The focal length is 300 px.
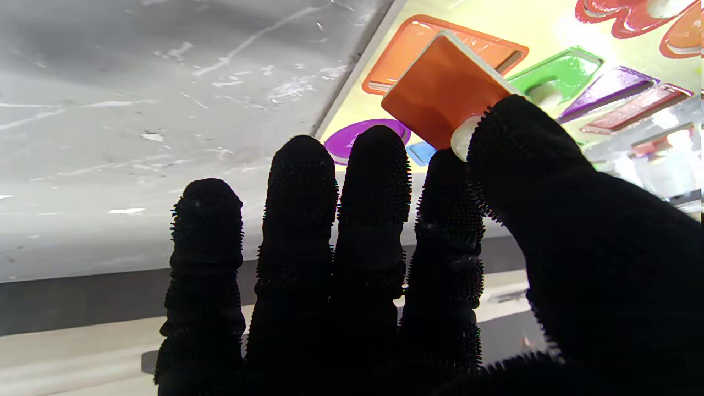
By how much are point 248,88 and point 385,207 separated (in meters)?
0.072

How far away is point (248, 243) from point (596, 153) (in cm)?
37.2

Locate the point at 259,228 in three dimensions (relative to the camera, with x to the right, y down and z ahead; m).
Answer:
(-0.092, 0.028, 0.316)

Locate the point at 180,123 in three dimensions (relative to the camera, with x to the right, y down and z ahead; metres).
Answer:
(-0.072, -0.034, 0.129)

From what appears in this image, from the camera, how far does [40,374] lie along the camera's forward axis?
0.305 meters

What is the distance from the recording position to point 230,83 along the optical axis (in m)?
0.113

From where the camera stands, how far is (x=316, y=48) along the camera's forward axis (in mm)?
104

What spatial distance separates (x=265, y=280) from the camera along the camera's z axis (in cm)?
9.8

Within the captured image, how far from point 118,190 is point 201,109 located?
9.8cm

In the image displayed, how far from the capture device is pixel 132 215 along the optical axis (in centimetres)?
21.5

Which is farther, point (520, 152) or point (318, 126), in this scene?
point (318, 126)

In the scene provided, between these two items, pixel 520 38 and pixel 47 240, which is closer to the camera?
pixel 520 38

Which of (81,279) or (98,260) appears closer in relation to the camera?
(98,260)

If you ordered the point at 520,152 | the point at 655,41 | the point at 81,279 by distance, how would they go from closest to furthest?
the point at 520,152
the point at 655,41
the point at 81,279

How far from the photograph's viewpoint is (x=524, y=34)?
0.362 ft

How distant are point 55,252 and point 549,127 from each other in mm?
362

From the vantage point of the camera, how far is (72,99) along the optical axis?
0.345ft

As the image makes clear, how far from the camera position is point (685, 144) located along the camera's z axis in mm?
291

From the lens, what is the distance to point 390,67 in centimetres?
11.4

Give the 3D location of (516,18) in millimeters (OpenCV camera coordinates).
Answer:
(58, -63, 103)

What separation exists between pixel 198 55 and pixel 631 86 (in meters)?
0.214

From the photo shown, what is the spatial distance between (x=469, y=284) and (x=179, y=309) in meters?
0.100

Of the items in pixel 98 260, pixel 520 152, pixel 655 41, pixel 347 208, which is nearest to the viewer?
pixel 520 152
